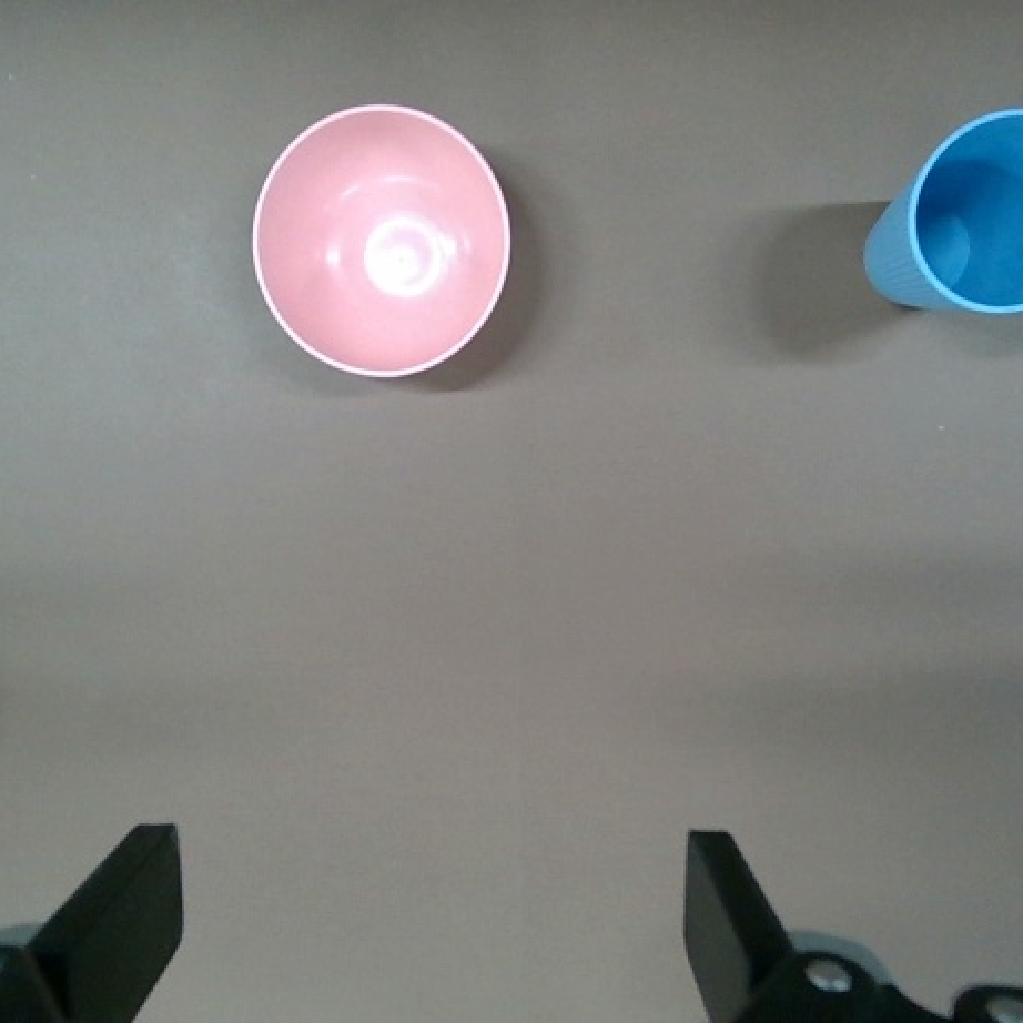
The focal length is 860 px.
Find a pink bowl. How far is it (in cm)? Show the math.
Position in the image: (382, 234)
Edge pixels: (287, 147), (474, 333)
Size in pixels = √((474 - 287)² + (333 - 147)²) = 264 px
Actual size ≈ 13.6 cm
Distance = focal length × actual size / size in pixels = 860 × 13.6 / 264 = 44.3 cm
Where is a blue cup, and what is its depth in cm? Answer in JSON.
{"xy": [997, 227], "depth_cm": 43.4}
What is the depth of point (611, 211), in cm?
48.1
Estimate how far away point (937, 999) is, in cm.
53.1
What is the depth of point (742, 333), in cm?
48.4
